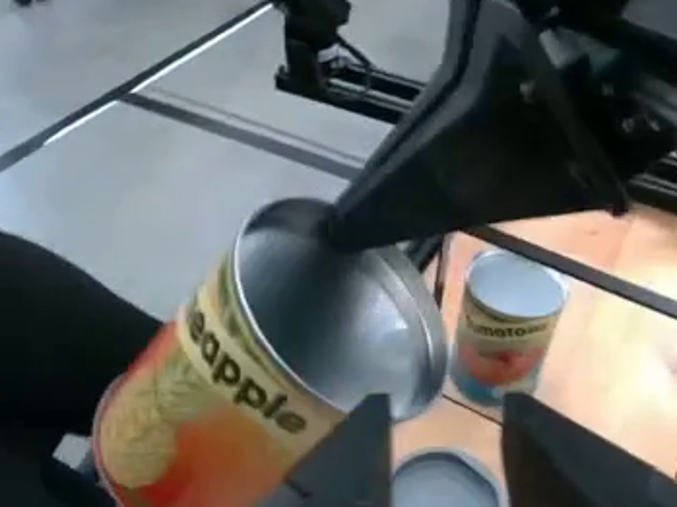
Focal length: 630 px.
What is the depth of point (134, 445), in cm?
17.8
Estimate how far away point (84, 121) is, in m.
2.097
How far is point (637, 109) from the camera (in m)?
0.142
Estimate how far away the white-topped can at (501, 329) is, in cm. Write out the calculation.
True span ≈ 6.0 cm
Edge pixels: (460, 315), (548, 346)
Span in pixels = √((548 − 460)² + (346 − 315)²) = 93 px
Depth = focal length × true span / span in pixels = 630 × 6.0 / 93 = 40.6 cm
